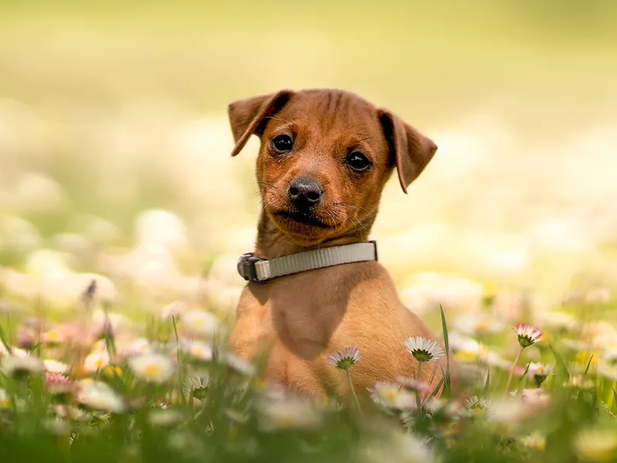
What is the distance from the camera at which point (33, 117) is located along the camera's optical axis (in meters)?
11.9

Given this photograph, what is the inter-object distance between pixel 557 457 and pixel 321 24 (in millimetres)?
15189

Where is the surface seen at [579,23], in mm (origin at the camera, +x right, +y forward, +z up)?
(4292, 17682, 3301)

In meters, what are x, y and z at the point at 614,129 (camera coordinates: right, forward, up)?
(3.35, 12.26, 1.12)

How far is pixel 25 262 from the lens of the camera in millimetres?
7055

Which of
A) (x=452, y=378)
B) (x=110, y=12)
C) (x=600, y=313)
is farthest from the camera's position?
(x=110, y=12)

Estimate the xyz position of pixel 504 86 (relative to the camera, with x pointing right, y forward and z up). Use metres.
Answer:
(2.53, 14.39, 1.88)

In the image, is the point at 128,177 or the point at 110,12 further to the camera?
the point at 110,12

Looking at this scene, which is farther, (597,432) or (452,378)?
(452,378)

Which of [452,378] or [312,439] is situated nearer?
[312,439]

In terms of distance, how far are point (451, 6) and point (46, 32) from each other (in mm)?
6762

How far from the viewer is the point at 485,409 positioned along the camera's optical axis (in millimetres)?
3798

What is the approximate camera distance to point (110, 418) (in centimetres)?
373

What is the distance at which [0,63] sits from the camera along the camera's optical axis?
14.5 meters

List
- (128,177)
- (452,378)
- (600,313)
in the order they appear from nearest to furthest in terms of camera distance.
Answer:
(452,378), (600,313), (128,177)

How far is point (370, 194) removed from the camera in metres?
4.50

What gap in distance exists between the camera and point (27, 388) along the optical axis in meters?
3.77

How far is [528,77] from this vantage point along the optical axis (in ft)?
48.1

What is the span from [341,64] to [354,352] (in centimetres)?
1100

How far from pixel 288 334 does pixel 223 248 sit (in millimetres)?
3355

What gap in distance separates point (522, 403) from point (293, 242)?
1158 millimetres

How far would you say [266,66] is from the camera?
1438 cm

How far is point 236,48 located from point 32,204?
25.0 ft
